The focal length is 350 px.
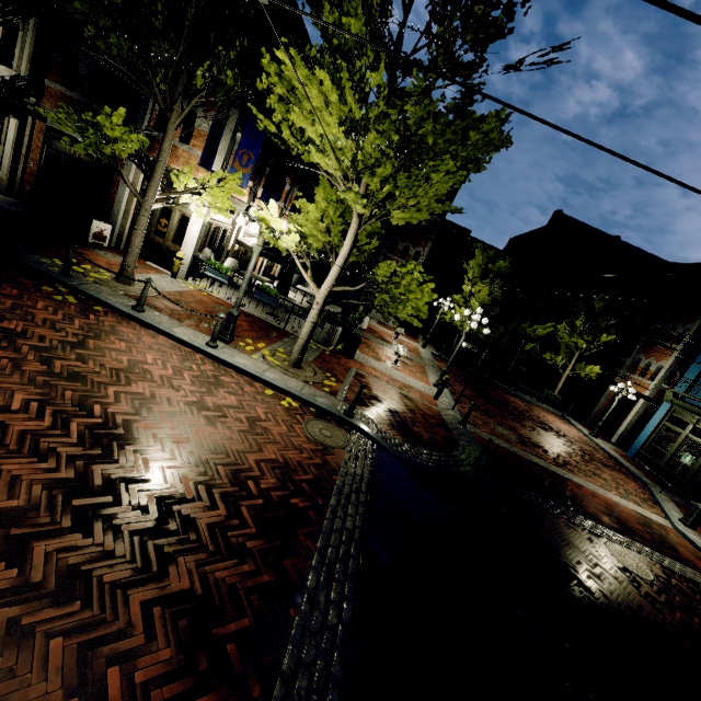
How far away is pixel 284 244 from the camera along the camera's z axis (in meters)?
8.46

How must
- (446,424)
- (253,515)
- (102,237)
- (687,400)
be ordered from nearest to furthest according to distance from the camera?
(253,515)
(446,424)
(102,237)
(687,400)

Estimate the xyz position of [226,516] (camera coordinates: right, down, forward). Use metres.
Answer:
(-1.53, 2.04, 4.31)

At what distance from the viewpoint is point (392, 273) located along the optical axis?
28.2 m

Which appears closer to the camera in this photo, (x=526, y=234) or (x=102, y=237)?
(x=102, y=237)

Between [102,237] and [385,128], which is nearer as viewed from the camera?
[385,128]

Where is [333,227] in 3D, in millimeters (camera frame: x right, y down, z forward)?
(-429, -3112, 8852)

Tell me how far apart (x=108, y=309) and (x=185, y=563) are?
6.88 m

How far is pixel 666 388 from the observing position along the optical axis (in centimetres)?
2092

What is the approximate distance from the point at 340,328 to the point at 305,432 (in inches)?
250

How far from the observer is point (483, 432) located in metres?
12.2

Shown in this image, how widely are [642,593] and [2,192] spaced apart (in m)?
22.0

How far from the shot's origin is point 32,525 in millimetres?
3275

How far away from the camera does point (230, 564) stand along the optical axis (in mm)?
3760

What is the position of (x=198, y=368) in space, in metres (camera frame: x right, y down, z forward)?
(-3.24, 0.39, 7.49)

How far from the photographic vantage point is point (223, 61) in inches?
302

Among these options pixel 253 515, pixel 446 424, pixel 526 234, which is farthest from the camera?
pixel 526 234

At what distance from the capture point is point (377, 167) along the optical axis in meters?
6.29

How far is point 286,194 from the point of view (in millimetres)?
18469

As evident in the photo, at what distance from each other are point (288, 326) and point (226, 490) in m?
9.06

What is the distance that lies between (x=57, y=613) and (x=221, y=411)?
3743mm

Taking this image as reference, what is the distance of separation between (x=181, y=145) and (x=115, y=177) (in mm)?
2829

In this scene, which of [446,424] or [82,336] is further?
[446,424]
